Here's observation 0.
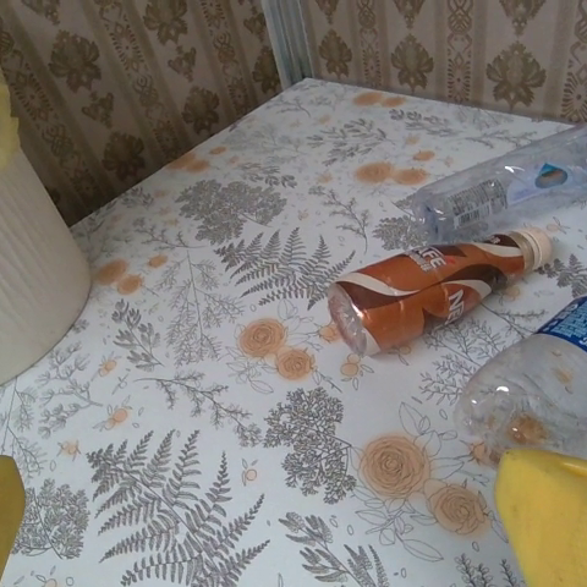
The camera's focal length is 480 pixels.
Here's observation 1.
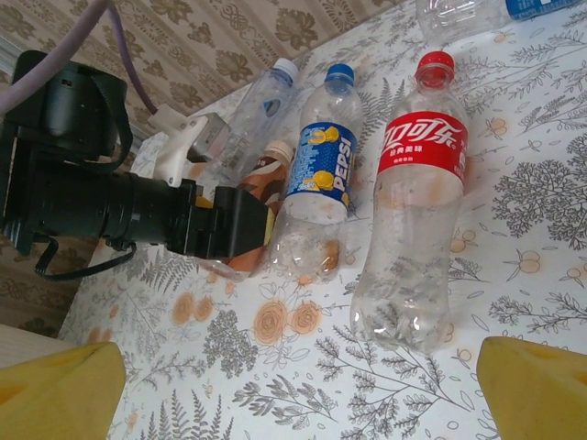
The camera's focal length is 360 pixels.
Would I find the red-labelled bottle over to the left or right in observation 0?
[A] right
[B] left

A

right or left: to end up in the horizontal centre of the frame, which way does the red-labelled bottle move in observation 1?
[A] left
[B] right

A

